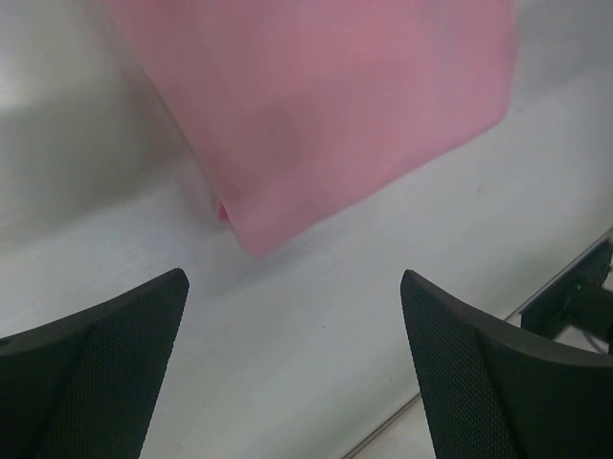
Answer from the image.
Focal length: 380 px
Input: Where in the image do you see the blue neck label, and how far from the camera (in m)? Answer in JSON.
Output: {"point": null, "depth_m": null}
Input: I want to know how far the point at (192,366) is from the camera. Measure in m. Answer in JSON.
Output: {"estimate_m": 0.227}
